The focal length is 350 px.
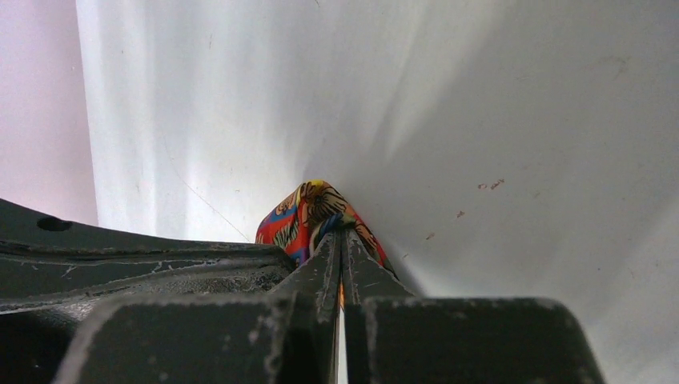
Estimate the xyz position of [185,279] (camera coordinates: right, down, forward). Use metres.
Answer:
(-0.051, 0.029, 0.112)

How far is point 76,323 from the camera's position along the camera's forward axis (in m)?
0.108

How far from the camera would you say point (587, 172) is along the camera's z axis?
0.090 metres

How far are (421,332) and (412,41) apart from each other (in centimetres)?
10.7

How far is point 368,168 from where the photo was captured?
0.459 feet

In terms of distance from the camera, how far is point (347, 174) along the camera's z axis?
0.489 ft

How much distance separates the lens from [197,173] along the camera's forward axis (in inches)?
9.79

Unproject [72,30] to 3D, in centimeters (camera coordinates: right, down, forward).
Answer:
(-32.8, -19.7, 41.4)

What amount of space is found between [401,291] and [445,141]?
0.057m

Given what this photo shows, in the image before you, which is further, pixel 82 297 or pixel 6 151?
pixel 6 151

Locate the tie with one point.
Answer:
(307, 210)

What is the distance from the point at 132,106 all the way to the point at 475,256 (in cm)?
32.7

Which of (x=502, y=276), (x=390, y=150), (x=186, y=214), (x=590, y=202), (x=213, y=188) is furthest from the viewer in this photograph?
(x=186, y=214)

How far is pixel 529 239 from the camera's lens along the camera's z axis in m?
0.103

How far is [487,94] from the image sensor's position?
4.07 inches

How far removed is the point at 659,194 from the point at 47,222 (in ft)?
0.589

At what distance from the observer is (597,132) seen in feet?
0.284

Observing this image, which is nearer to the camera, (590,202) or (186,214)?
(590,202)
